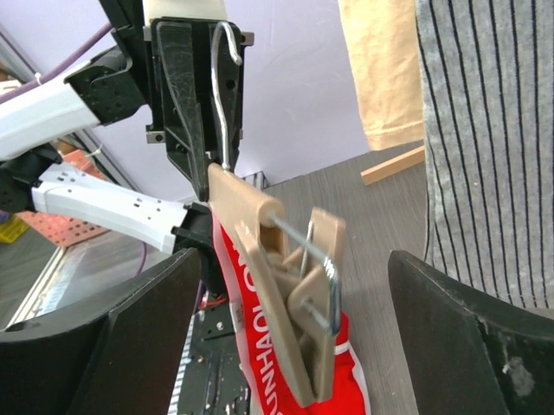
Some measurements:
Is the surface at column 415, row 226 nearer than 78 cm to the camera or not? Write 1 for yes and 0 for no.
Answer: 1
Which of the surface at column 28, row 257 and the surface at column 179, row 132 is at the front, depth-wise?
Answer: the surface at column 179, row 132
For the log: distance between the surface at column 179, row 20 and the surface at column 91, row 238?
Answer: 83 cm
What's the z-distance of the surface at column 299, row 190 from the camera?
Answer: 75 cm
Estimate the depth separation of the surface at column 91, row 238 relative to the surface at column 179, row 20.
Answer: 70 cm
